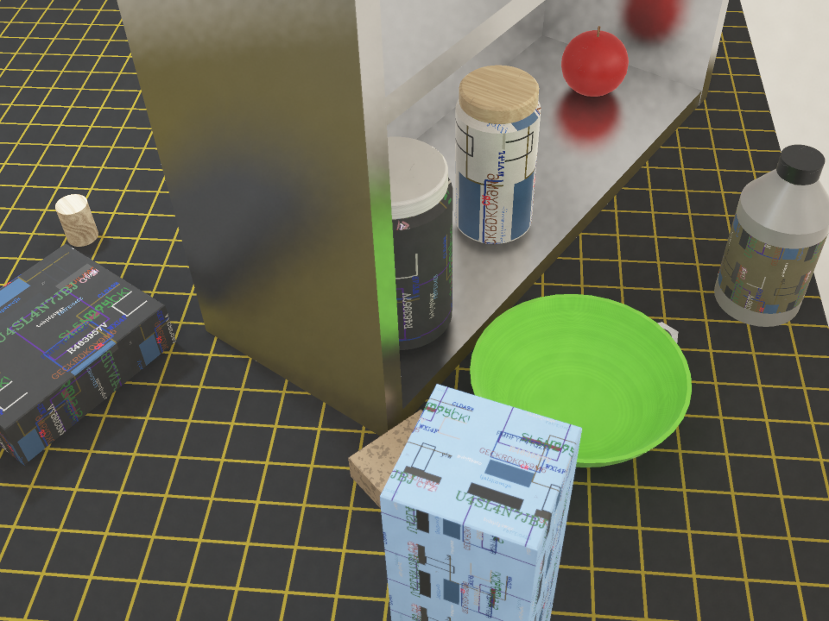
For the box at pixel column 69, row 346 versus the cylinder at pixel column 77, row 220, the deeper object is the cylinder.
Subtracting the depth of the spot at pixel column 230, row 88 from that of the bowl at pixel column 586, row 373 gives 17.9 centimetres.
From the viewpoint of this photo, the jar at pixel column 496, row 153 is 73.1 centimetres away.
The distance from the camera to the spot at pixel column 595, row 576 is 61.6 centimetres.
